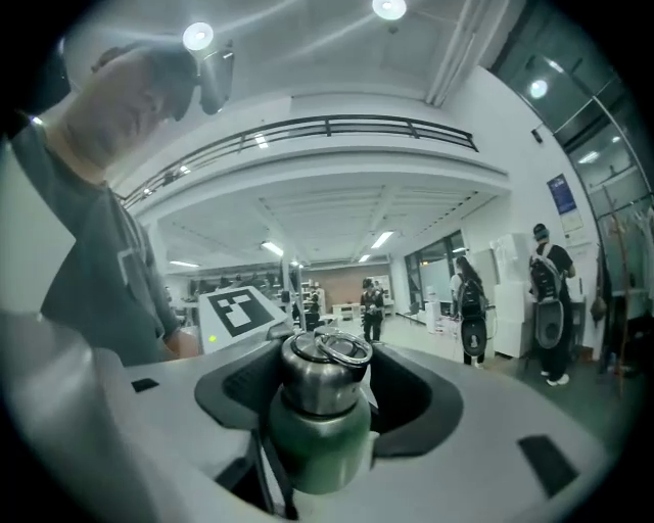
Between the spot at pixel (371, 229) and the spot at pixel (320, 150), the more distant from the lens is the spot at pixel (371, 229).
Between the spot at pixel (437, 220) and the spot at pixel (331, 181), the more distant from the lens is the spot at pixel (437, 220).
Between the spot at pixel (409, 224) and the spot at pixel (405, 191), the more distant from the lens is the spot at pixel (409, 224).
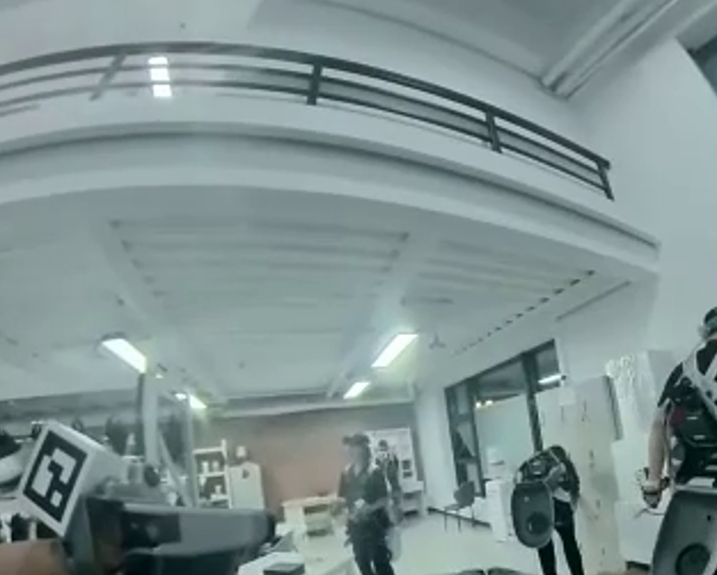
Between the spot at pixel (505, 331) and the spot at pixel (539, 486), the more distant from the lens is the spot at pixel (505, 331).
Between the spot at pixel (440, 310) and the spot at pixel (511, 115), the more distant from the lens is the spot at pixel (440, 310).
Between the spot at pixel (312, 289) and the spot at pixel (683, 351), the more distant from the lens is the spot at pixel (312, 289).
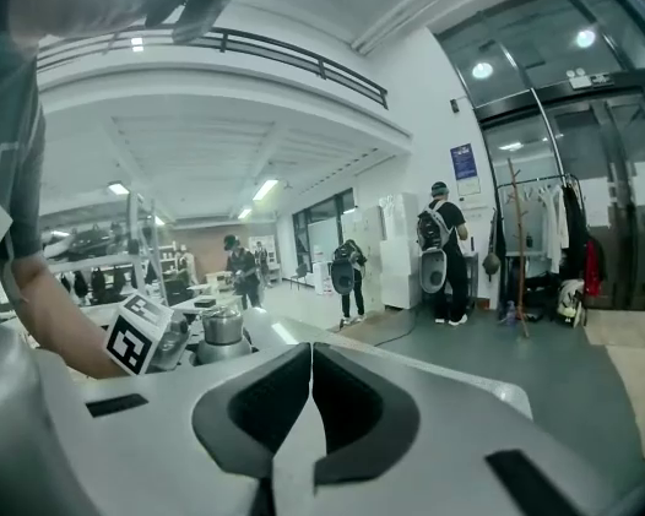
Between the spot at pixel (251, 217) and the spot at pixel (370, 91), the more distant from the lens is the spot at pixel (251, 217).
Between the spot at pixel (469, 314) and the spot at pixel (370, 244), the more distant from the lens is the spot at pixel (370, 244).
